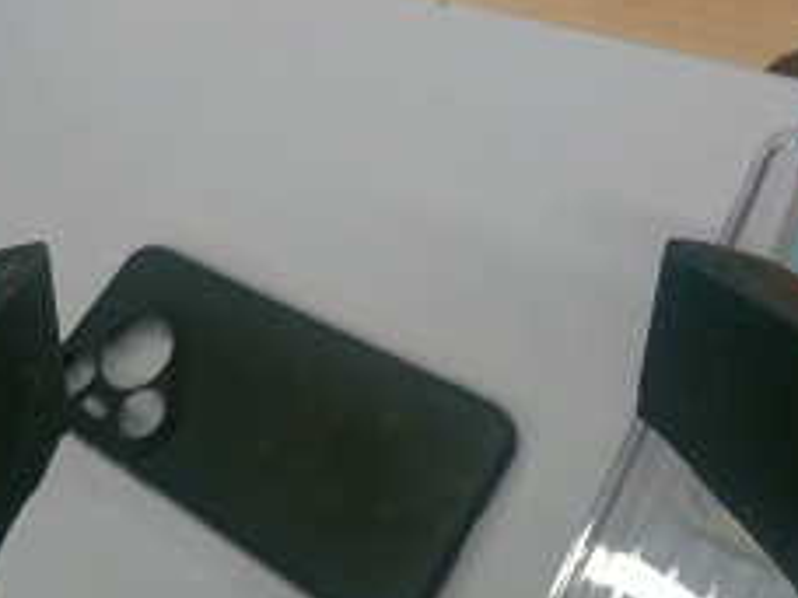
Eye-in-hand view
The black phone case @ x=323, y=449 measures 7.4 cm across.
